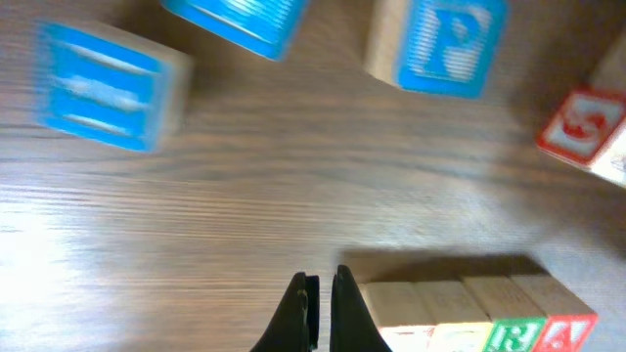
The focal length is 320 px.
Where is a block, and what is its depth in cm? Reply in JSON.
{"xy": [433, 35], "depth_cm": 9.7}
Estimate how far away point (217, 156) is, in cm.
13.6
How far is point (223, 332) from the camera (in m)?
0.18
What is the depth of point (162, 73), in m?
0.09
